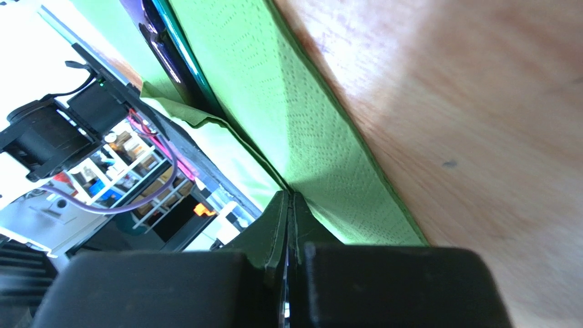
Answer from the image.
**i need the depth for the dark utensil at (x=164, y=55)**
Approx. 4.6 in

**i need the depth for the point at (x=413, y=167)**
Approx. 2.5 in

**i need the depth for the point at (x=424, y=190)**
Approx. 2.6 in

